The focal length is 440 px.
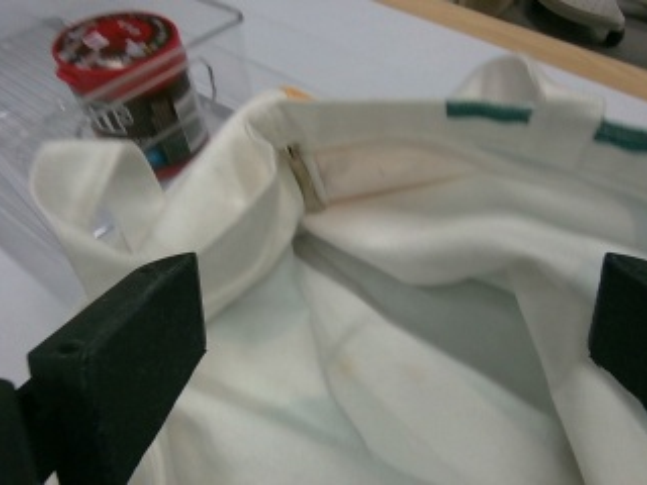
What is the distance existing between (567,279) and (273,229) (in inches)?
4.79

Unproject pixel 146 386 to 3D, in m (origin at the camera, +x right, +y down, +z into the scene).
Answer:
(-0.029, 0.024, 0.075)

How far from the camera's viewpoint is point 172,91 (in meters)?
0.248

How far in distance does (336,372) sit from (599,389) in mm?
107

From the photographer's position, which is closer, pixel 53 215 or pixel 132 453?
pixel 132 453

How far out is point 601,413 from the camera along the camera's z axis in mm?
153

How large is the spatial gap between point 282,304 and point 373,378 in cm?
5.5

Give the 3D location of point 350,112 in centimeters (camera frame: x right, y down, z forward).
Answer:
(1.2, -5.6, 18.7)

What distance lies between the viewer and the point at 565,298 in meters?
0.164

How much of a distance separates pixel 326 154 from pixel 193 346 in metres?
0.140

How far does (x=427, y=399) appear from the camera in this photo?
193mm

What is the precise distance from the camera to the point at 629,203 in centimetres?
16.2

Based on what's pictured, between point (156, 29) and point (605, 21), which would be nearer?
point (156, 29)

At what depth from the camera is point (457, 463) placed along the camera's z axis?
17.6 centimetres

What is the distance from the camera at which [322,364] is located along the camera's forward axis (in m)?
0.190

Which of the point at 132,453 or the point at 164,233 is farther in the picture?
the point at 164,233

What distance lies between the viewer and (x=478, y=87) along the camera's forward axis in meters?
0.221

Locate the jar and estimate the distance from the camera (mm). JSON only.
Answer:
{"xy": [126, 85], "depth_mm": 226}
